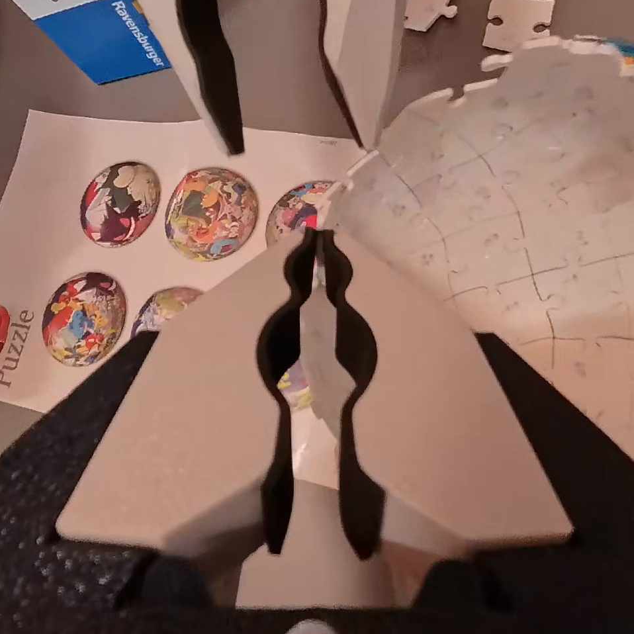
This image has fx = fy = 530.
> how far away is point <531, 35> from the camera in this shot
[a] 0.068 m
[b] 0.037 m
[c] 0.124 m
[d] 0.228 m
d
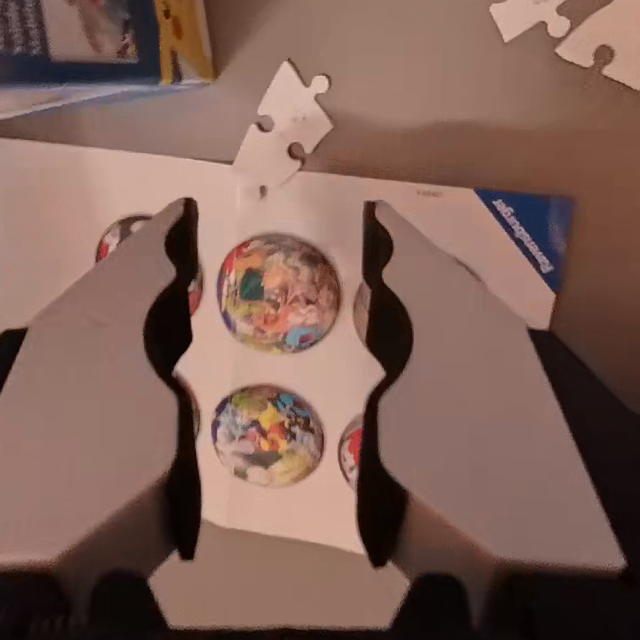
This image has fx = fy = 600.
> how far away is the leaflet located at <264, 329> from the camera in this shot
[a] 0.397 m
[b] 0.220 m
b
